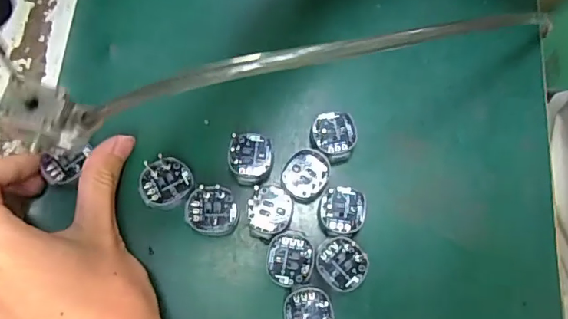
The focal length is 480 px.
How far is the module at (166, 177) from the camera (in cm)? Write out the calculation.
Edges: (138, 181), (194, 181)
Actual size ≈ 3.1 cm
Size in pixels = 194 − 138 = 56 px
Depth = focal length × actual size ÷ size in pixels = 480 × 3.1 ÷ 56 = 26.6 cm
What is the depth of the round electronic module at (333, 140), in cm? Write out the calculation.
Edges: (333, 111), (333, 163)
Actual size ≈ 3.0 cm
Size in pixels = 163 − 111 = 52 px
Depth = focal length × actual size ÷ size in pixels = 480 × 3.0 ÷ 52 = 27.7 cm
